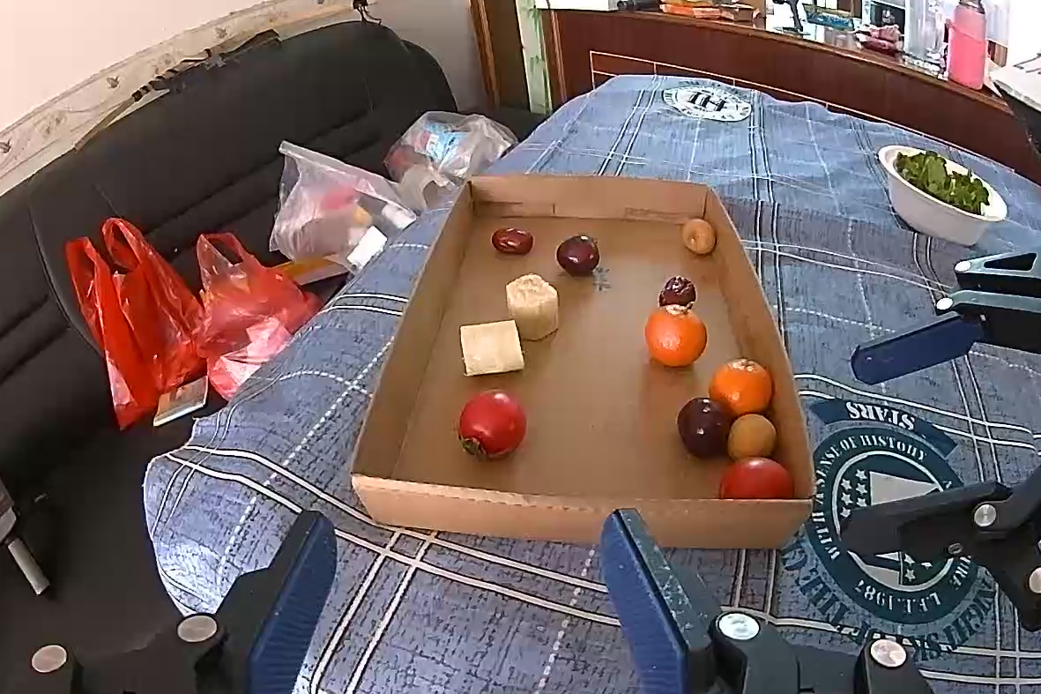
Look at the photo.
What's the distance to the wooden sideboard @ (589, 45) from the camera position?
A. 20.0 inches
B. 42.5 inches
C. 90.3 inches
B.
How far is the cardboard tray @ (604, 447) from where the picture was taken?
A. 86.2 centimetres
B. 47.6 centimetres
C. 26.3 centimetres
C.
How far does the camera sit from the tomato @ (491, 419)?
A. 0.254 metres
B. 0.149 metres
A.
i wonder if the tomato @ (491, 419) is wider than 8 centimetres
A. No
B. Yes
A.
